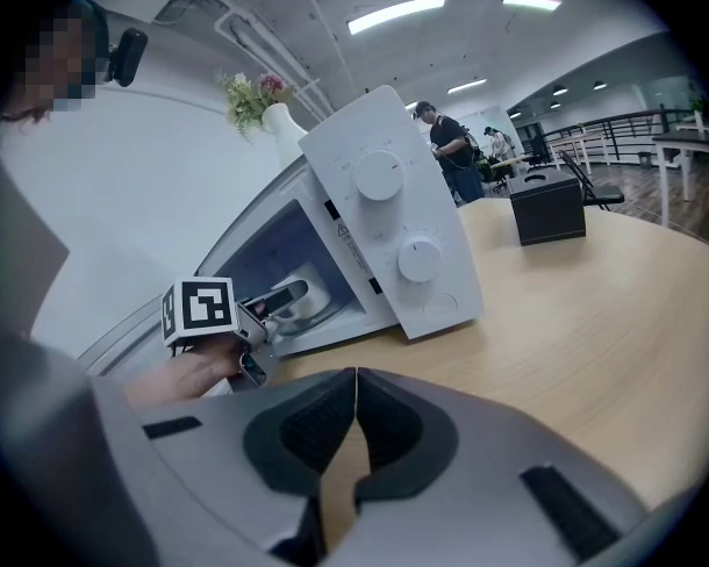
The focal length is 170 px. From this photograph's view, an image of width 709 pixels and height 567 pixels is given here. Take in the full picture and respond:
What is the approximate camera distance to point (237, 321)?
0.567 ft

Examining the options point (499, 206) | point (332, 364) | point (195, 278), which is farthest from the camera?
point (499, 206)

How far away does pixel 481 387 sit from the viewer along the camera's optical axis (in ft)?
0.393

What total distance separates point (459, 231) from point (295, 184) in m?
0.178

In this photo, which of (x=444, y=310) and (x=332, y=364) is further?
(x=332, y=364)

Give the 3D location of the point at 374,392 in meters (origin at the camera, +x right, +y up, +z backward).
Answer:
(0.011, -0.058, -0.085)

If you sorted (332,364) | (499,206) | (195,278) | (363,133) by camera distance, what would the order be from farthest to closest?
1. (499,206)
2. (332,364)
3. (195,278)
4. (363,133)

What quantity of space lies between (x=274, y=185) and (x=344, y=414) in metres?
0.233

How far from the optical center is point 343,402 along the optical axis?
0.090 meters

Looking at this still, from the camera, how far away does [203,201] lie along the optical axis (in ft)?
1.913

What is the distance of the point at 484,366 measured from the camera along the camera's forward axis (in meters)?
0.134

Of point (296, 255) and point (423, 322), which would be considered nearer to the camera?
point (423, 322)

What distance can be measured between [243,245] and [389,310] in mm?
234

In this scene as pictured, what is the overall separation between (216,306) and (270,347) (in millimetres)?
94

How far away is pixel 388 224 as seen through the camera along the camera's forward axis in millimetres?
148

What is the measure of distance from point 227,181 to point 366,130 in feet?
3.191

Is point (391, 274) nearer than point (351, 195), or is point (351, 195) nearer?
point (351, 195)

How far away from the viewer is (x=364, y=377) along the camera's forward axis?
9.5 centimetres

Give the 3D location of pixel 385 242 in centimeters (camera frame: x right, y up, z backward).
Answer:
(2.8, 3.8, -15.6)

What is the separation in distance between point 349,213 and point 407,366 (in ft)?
0.581

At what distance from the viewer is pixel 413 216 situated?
14.0 centimetres

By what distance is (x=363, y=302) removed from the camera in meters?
0.233

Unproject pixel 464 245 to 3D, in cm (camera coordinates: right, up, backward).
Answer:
(9.9, 3.4, -14.1)
